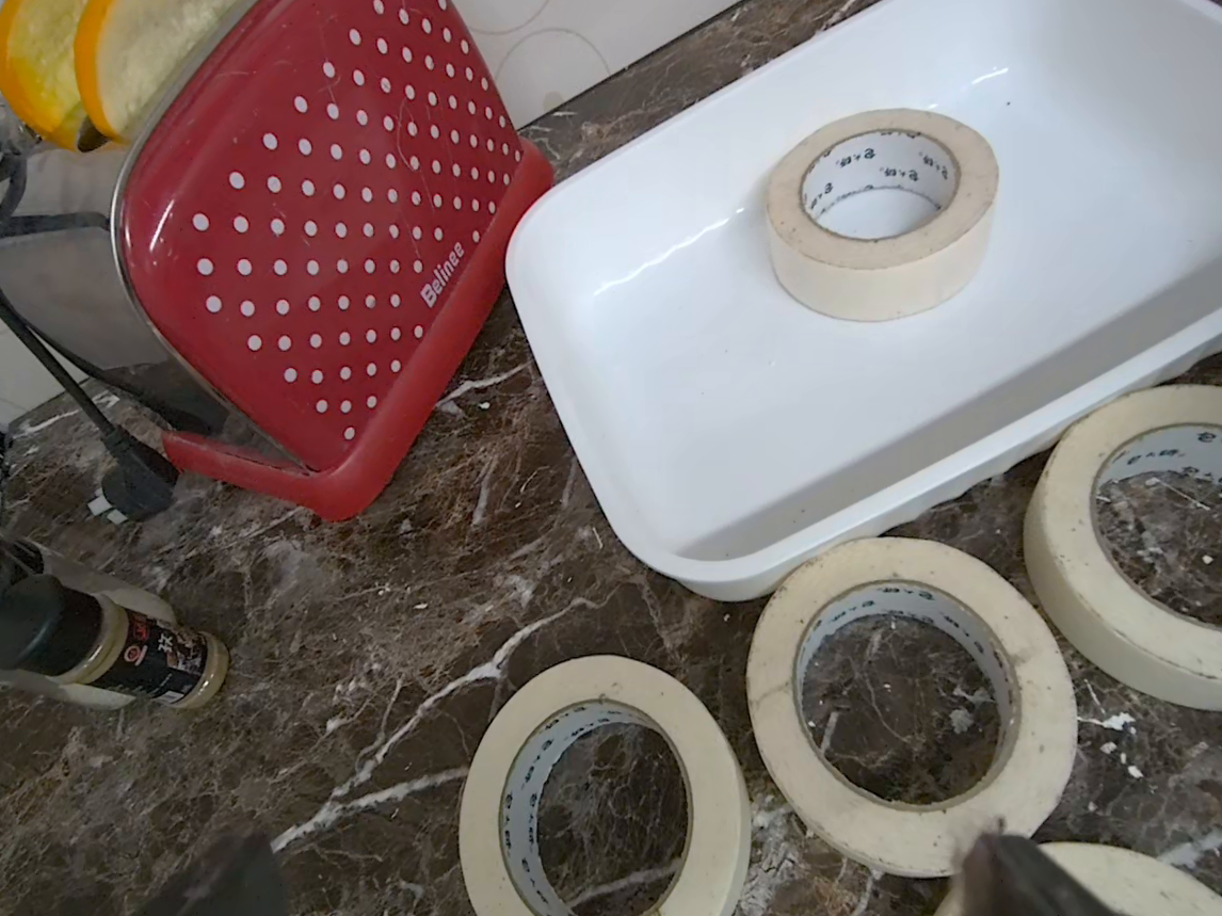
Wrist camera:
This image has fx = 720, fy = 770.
**If the arm was aimed at the roll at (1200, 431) but stopped at the red polka-dot toaster, on which side of its target did it miss, left or right?**
left

**Along the camera's left-right direction, which way would the small seasoning bottle at (55, 631) have to move to get closer to the roll: left or right?**
right

**If a scanner moves across this frame left to right, which of the red polka-dot toaster or the small seasoning bottle at (55, 631) gets scanned earlier?**
the small seasoning bottle

**With pixel rows counted downward from the top edge, which has the smaller row number, the red polka-dot toaster or the roll?**
the red polka-dot toaster

**Suppose the length of the small seasoning bottle at (55, 631) minus the length of the red polka-dot toaster came out below zero. Must something have gone wrong?**
no

**If the screen darkens row by row starting at the bottom, which of the small seasoning bottle at (55, 631) or the red polka-dot toaster goes dark first?**
the small seasoning bottle

